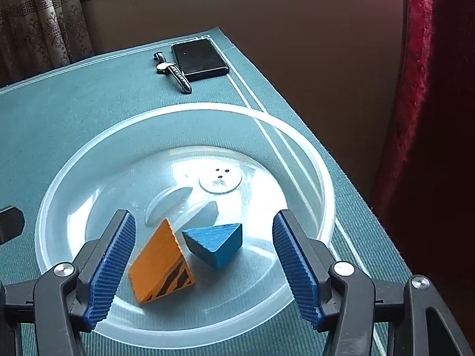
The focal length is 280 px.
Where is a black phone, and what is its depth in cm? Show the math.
Pixel: (197, 59)
Edges: (177, 64), (220, 55)
Span in the image = sqrt((220 - 177)^2 + (64 - 55)^2) = 44 px
Real span: about 7.3 cm
Depth = focal length * real span / span in the image = 280 * 7.3 / 44 = 46.5 cm
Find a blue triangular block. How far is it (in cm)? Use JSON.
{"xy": [215, 245], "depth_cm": 15.7}
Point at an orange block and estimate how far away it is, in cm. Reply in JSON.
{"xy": [160, 271], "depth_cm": 15.1}
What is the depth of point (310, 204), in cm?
20.4
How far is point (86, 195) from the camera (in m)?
0.237
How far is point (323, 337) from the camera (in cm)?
12.5
